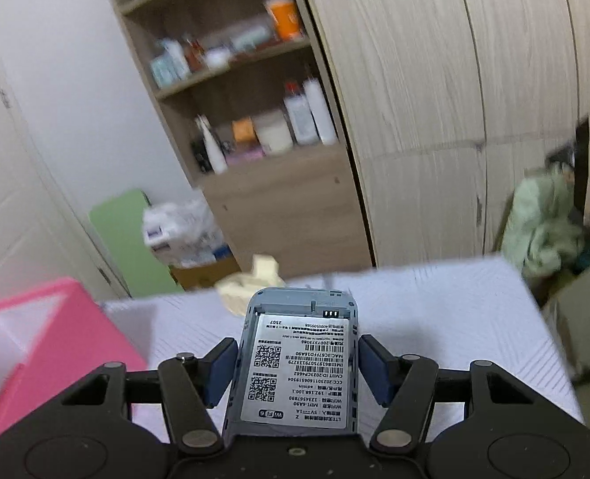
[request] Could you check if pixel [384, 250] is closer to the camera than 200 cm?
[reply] Yep
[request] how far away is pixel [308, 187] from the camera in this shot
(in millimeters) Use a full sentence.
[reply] The z-distance from the camera to pixel [308, 187] is 966 mm.
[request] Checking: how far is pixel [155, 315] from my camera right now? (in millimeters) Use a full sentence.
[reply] Pixel [155, 315] has a depth from the camera of 321 mm.
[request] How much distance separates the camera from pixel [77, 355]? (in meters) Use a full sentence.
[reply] The camera sees pixel [77, 355] at a depth of 0.183 m.
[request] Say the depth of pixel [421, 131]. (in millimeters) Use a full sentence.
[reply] From the lens, pixel [421, 131] is about 812 mm away.
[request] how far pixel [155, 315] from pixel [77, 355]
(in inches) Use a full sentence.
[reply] The segment joining pixel [155, 315] and pixel [77, 355] has a length of 5.5 in.
